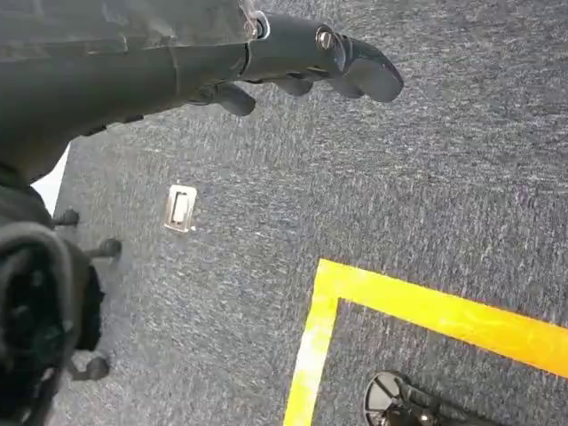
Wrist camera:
From the surface at (314,213), how far is the surface at (299,272)? In centimetres, please. Round it.
Answer: roughly 11 centimeters
What's the depth of the surface at (197,403) in this frame? In centimetres, please. Round it.
Answer: roughly 86 centimeters
What's the range from the camera to the surface at (429,104)? In centimetres, please. Round it.
Answer: roughly 59 centimeters
Q: distance between the surface at (168,309) and the surface at (165,286)? In centimetres, please. Round it.
Answer: roughly 6 centimeters
What's the camera depth reading for the surface at (369,336)? In centimetres, please. Round it.
Answer: roughly 61 centimeters
Is the surface at (314,213) at less than 100 centimeters from the camera? Answer yes or no.
Answer: yes
